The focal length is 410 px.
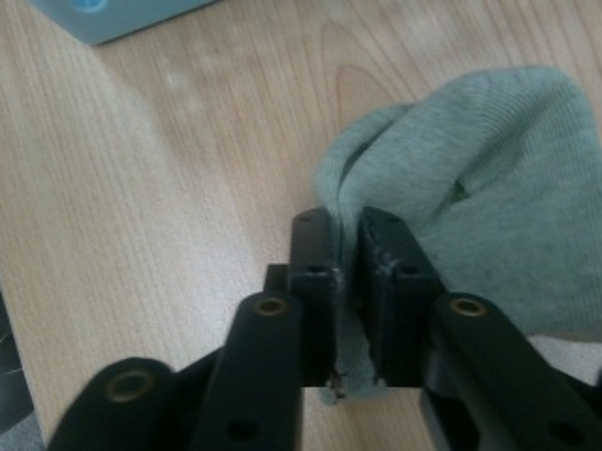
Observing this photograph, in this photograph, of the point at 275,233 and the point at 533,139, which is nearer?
the point at 533,139

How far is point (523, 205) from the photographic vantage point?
9.6 centimetres

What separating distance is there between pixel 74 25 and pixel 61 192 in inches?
1.97

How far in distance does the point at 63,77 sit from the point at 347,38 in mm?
92

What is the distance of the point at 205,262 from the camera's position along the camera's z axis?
0.405 ft

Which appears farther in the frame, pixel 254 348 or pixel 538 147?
pixel 538 147

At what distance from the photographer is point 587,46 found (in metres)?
0.118

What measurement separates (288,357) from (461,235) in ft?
0.196

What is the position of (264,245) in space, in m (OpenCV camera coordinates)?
(-0.011, 0.006, 0.122)

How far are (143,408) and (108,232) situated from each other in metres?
0.087

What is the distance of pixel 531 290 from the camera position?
3.74 inches

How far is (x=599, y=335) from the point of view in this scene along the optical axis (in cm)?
9.2

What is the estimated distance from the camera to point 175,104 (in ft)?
0.420

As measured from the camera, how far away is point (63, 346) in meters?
0.125

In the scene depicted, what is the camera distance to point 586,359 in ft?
0.308

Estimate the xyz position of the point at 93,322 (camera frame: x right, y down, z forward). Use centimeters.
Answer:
(-6.4, 3.0, 12.5)
